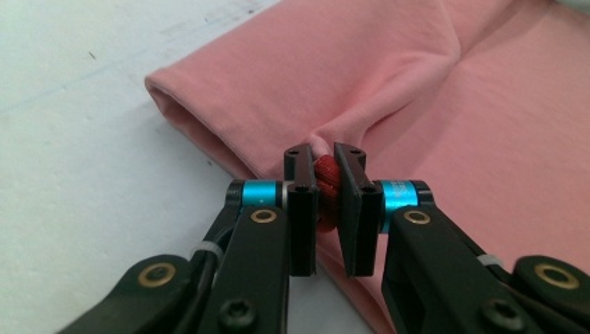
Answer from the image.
Estimate depth: pixel (416, 109). Use a full sentence.
Pixel (416, 109) has a depth from the camera of 16.6 cm.

Estimate depth: pixel (387, 199). Use a full sentence.
Pixel (387, 199) has a depth from the camera of 8.2 cm.

Estimate depth: pixel (508, 14). Use a full sentence.
Pixel (508, 14) has a depth from the camera of 23.8 cm.

Estimate depth: pixel (174, 171). Use a full sentence.
Pixel (174, 171) has a depth from the camera of 12.5 cm.

Estimate depth: pixel (208, 163). Use a full sentence.
Pixel (208, 163) has a depth from the camera of 12.9 cm.

